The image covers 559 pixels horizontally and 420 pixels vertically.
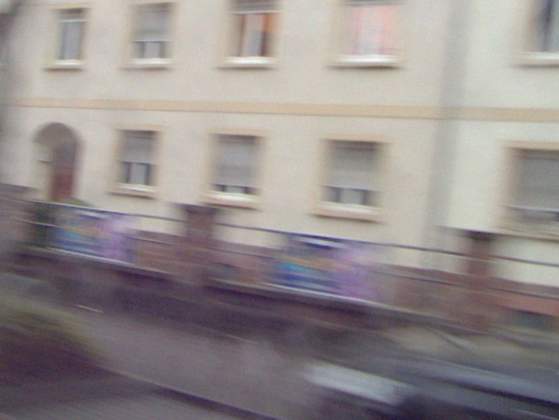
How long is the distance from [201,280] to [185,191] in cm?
745

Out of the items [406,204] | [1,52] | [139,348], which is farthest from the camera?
[406,204]

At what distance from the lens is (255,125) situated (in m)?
16.0

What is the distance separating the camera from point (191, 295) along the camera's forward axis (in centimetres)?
944

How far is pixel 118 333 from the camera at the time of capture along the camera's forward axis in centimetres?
848

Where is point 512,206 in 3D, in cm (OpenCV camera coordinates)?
(424, -5, 1395)

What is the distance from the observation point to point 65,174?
1905cm

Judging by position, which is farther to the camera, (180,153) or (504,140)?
(180,153)

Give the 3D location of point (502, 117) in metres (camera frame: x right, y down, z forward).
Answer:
(4.06, -1.63, 13.98)

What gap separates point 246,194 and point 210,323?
24.5 feet

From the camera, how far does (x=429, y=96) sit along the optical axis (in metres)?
14.5

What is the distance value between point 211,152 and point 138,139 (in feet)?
7.23

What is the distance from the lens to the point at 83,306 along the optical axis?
397 inches

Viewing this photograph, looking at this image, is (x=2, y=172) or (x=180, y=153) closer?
(x=2, y=172)

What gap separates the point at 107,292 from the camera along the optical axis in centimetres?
994

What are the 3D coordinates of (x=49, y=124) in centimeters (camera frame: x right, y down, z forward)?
(-612, -219, 1847)

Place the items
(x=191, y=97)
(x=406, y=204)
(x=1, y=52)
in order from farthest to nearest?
(x=191, y=97) > (x=406, y=204) > (x=1, y=52)

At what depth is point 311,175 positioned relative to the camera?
15408mm

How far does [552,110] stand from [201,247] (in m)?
7.54

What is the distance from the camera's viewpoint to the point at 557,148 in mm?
13575

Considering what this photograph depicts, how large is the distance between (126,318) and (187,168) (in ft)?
24.1

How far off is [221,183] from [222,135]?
42.1 inches

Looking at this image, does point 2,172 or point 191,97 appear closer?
point 2,172
